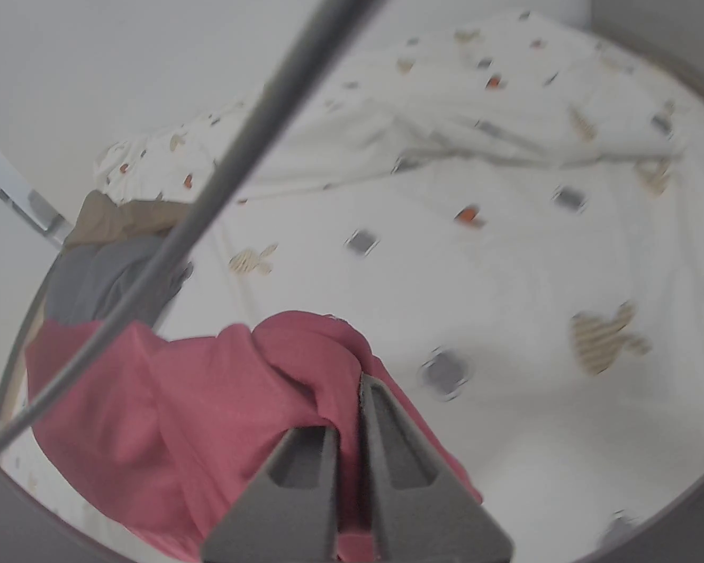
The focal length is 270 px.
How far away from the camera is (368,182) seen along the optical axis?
1.389 ft

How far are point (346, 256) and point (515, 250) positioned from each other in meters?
0.210

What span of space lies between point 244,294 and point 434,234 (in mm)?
276

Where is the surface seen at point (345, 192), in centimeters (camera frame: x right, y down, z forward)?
(-1.1, -14.3, 43.0)

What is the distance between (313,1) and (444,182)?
2.343ft

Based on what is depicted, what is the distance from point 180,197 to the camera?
2.126ft

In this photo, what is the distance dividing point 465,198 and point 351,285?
192 mm

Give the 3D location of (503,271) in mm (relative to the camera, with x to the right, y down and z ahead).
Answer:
(165, -7, 277)

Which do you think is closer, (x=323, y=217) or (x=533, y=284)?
(x=533, y=284)

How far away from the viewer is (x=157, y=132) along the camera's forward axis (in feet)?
2.630

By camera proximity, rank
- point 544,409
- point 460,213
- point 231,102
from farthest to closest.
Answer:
point 231,102 → point 460,213 → point 544,409

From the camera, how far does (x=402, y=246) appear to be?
339mm

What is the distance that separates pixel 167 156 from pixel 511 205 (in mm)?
913

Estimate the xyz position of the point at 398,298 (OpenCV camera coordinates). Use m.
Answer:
(0.052, 0.019, 0.307)

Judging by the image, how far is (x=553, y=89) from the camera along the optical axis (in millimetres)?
302

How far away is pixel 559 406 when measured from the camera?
7.80 inches

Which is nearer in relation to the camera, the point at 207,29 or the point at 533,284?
the point at 533,284

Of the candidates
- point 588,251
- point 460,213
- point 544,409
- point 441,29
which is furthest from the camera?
point 441,29

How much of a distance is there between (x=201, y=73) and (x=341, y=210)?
0.825 meters

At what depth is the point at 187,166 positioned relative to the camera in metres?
0.652

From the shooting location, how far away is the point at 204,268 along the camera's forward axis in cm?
44.7

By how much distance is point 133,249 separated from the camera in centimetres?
39.1
